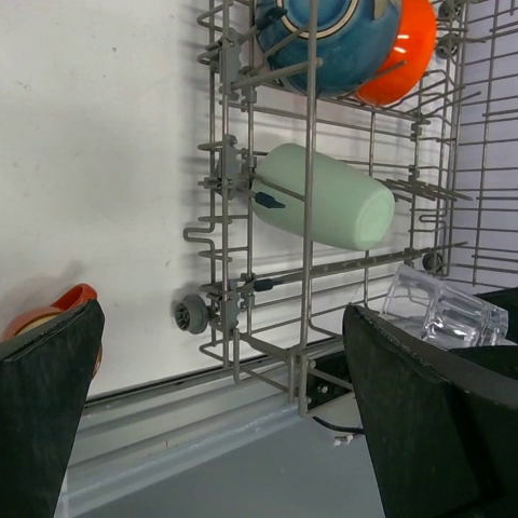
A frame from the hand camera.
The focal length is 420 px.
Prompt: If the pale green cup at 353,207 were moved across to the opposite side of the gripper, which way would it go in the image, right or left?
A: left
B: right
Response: A

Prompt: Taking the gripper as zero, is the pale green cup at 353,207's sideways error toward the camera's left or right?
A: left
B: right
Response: B

